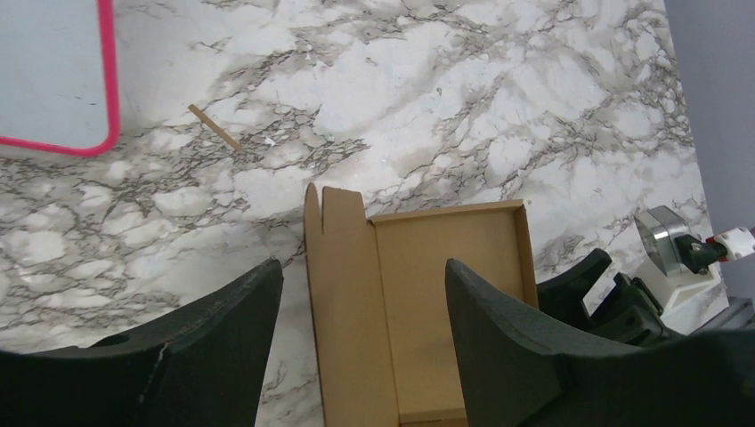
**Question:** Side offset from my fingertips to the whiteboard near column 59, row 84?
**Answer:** left 17.3cm

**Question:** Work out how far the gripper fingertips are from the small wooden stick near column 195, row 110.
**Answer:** 23.2cm

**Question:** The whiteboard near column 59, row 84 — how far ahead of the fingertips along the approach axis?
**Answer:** 11.5cm

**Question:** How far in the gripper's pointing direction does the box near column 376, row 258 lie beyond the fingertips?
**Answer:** 11.8cm

